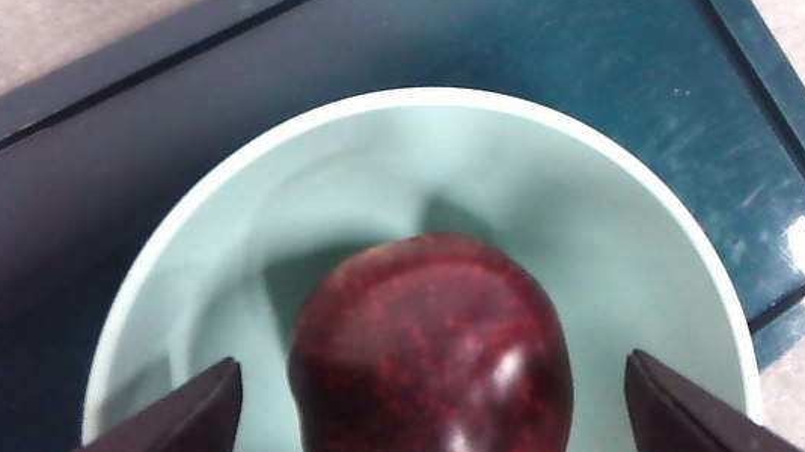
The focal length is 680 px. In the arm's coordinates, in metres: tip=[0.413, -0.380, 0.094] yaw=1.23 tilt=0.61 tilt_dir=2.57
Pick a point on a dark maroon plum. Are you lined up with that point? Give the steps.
Dark maroon plum: pixel (433, 384)
Spot straight below the gripper: (441, 373)
Error right in the picture ≈ -0.003 m
Error up in the picture ≈ -0.002 m
Picture right, in the arm's axes = (cos(yaw), sin(yaw)) = (cos(1.23), sin(1.23)) = (0.334, 0.942)
Picture up, in the arm's axes = (-sin(yaw), cos(yaw)) = (-0.942, 0.334)
Move = error right × picture right + error up × picture up = -0.003 × (0.334, 0.942) + (-0.002) × (-0.942, 0.334) = (0.001, -0.003) m
New position = tip + move = (0.413, -0.380) + (0.001, -0.003) = (0.414, -0.383) m
Length of the move = √(0.001² + (-0.003)²) = 0.003 m
Lined up (within 0.02 m)? 0.003 < 0.02, so yes
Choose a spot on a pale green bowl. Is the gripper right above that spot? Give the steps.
Pale green bowl: pixel (651, 240)
Spot straight below the gripper: (441, 373)
Error right in the picture ≈ 0.049 m
Error up in the picture ≈ 0.028 m
Picture right, in the arm's axes = (cos(yaw), sin(yaw)) = (cos(1.23), sin(1.23)) = (0.334, 0.942)
Picture up, in the arm's axes = (-sin(yaw), cos(yaw)) = (-0.942, 0.334)
Move = error right × picture right + error up × picture up = 0.049 × (0.334, 0.942) + 0.028 × (-0.942, 0.334) = (-0.010, 0.056) m
New position = tip + move = (0.413, -0.380) + (-0.010, 0.056) = (0.403, -0.324) m
Length of the move = √((-0.010)² + 0.056²) = 0.057 m
Lined up (within 0.02 m)? 0.057 ≥ 0.02, so no
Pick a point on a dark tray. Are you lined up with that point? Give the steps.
Dark tray: pixel (546, 27)
Spot straight below the gripper: (441, 373)
Error right in the picture ≈ 0.040 m
Error up in the picture ≈ 0.098 m
Picture right, in the arm's axes = (cos(yaw), sin(yaw)) = (cos(1.23), sin(1.23)) = (0.334, 0.942)
Picture up, in the arm's axes = (-sin(yaw), cos(yaw)) = (-0.942, 0.334)
Move = error right × picture right + error up × picture up = 0.040 × (0.334, 0.942) + 0.098 × (-0.942, 0.334) = (-0.079, 0.070) m
New position = tip + move = (0.413, -0.380) + (-0.079, 0.070) = (0.334, -0.310) m
Length of the move = √((-0.079)² + 0.070²) = 0.106 m
Lined up (within 0.02 m)? 0.106 ≥ 0.02, so no
